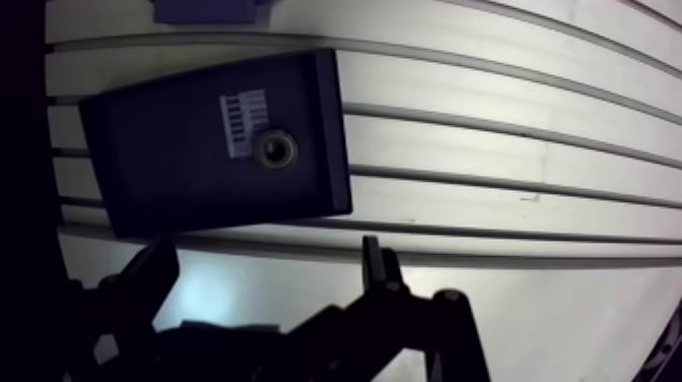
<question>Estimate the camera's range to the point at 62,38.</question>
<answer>25.9 cm</answer>
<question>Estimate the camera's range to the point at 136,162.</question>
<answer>30.4 cm</answer>
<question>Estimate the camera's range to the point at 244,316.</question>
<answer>36.3 cm</answer>
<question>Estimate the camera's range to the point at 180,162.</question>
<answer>30.5 cm</answer>
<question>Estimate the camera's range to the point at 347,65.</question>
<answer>28.6 cm</answer>
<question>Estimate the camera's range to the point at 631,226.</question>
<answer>35.0 cm</answer>
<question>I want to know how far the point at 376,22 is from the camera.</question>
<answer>27.3 cm</answer>
